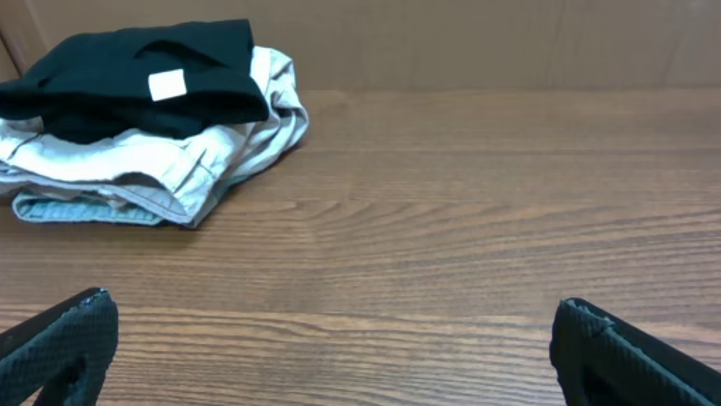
The side-to-side move that centers the gripper on the black garment seen at (80,89) is 190 mm left.
For alignment with the small tag seen at (165,82), the direction of travel is left.
